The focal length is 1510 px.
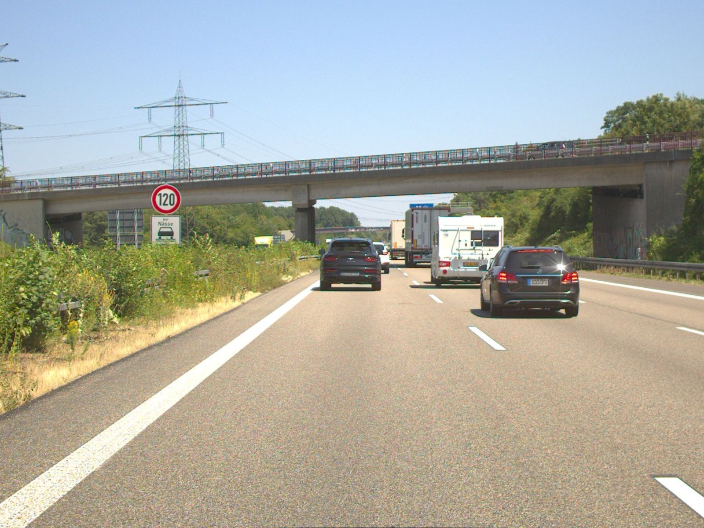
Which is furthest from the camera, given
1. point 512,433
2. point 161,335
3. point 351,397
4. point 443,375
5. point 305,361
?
point 161,335

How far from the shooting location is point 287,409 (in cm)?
1378

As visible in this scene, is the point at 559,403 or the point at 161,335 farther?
the point at 161,335

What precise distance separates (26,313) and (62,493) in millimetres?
10904

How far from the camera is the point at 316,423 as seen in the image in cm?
1276

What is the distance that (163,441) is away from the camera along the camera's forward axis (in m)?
11.5

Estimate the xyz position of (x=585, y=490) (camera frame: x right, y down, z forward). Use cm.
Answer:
(145, 140, 934)

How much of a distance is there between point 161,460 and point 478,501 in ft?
8.51

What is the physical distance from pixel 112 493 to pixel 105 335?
14781 millimetres

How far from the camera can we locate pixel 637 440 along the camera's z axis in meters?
11.7

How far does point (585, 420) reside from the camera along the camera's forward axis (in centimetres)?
1300

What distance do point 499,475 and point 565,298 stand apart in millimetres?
19800

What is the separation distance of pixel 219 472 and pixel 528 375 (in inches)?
316

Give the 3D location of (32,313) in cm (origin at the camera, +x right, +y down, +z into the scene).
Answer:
(-417, 64, 1978)

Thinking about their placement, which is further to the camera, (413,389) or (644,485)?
(413,389)

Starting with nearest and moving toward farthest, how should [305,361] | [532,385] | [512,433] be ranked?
[512,433]
[532,385]
[305,361]

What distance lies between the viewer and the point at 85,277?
76.4 feet

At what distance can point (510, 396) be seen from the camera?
15021 millimetres

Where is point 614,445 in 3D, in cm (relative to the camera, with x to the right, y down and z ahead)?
(197, 136, 1131)

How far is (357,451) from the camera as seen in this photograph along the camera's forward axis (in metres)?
11.0

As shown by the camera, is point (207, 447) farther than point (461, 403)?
No

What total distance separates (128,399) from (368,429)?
3.21m

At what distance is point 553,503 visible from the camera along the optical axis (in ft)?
29.1
